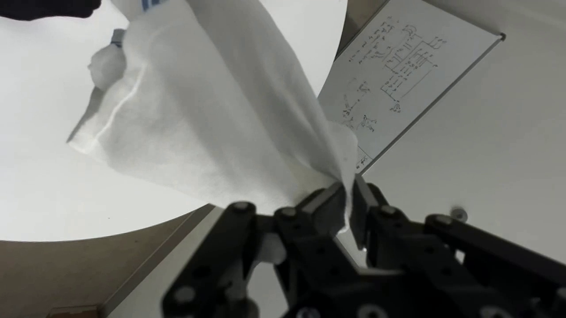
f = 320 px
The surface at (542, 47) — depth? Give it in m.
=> About 1.21 m from the camera.
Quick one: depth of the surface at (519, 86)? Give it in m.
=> Its depth is about 1.22 m.
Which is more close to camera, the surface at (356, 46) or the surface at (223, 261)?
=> Should be the surface at (223, 261).
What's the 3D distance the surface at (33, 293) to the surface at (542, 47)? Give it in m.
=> Best guess: 2.74 m.
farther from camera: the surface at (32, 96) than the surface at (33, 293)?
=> No.
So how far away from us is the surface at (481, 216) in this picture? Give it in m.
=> The surface at (481, 216) sits about 1.16 m away.
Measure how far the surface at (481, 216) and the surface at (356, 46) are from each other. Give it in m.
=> Looks like 1.03 m.
